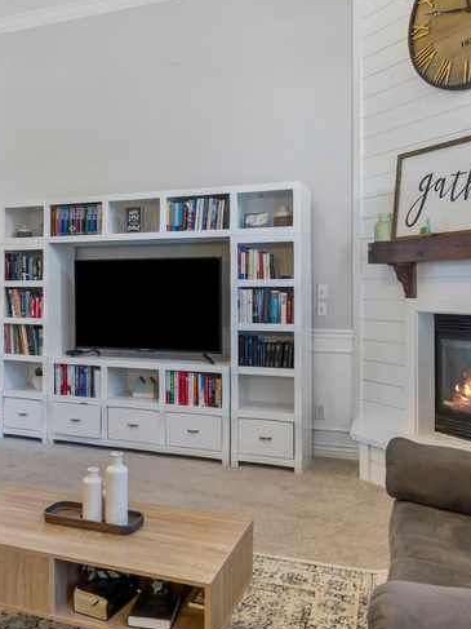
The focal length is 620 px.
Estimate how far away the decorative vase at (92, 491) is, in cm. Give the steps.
Opposite edges: (92, 466), (92, 521)
Real size ≈ 17.8 cm
Size in pixels = 521 - 466 = 55 px
Depth = focal length * real size / size in pixels = 620 * 17.8 / 55 = 200.7 cm
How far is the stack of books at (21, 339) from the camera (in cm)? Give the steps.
Opposite edges: (3, 339), (43, 339)
Real size ≈ 30.5 cm
Size in pixels = 43 - 3 = 40 px
Depth = focal length * real size / size in pixels = 620 * 30.5 / 40 = 472.8 cm
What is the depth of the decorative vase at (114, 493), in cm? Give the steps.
Opposite edges: (116, 451), (115, 525)
Real size ≈ 23.5 cm
Size in pixels = sqrt((116 - 115)^2 + (525 - 451)^2) = 74 px
Depth = focal length * real size / size in pixels = 620 * 23.5 / 74 = 196.9 cm
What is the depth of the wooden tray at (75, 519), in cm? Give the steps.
Opposite edges: (44, 510), (143, 525)
Real size ≈ 32.4 cm
Size in pixels = sqrt((143 - 44)^2 + (525 - 510)^2) = 100 px
Depth = focal length * real size / size in pixels = 620 * 32.4 / 100 = 200.9 cm
